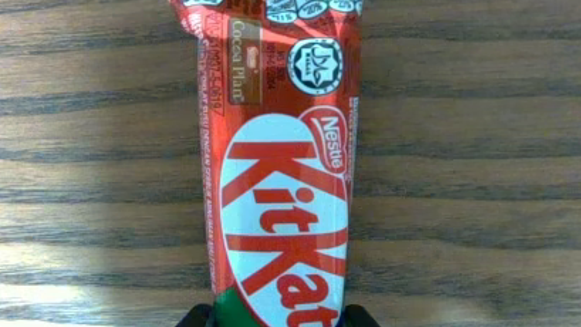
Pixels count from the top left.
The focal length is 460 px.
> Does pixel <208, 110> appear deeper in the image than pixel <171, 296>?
Nope
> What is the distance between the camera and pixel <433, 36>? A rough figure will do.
4 inches
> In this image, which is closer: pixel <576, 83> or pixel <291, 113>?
Pixel <291, 113>
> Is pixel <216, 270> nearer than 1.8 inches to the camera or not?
Nope
